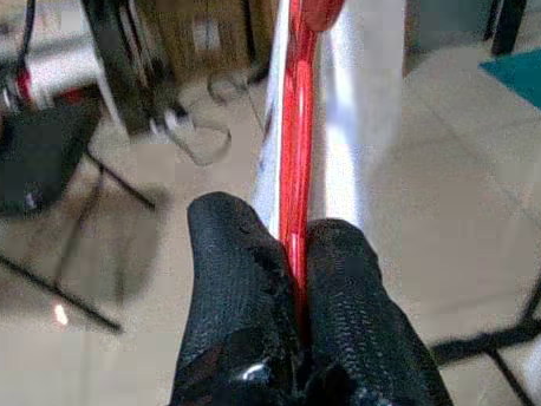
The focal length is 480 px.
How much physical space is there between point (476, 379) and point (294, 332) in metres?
0.956

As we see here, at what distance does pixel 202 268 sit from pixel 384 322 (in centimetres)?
2.8

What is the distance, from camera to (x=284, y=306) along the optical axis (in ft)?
0.215

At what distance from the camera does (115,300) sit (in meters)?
1.115

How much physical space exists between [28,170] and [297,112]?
3.082ft

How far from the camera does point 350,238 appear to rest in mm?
84

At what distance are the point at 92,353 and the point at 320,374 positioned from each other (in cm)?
107.6

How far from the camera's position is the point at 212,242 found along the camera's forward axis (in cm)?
7.8

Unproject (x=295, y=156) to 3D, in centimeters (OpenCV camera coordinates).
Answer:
(0.5, -0.9, 9.1)

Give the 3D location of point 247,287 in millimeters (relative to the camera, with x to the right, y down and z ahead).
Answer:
(-3, 12, 67)

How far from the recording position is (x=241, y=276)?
0.225 ft

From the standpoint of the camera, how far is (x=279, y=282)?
0.227 ft

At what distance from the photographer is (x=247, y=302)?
64mm

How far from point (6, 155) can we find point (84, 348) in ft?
1.464

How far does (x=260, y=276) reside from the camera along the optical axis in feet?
0.226

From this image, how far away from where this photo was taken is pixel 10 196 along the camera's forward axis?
86.2 centimetres

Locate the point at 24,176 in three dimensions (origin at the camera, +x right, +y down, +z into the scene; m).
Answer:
(-0.474, -0.051, 0.893)
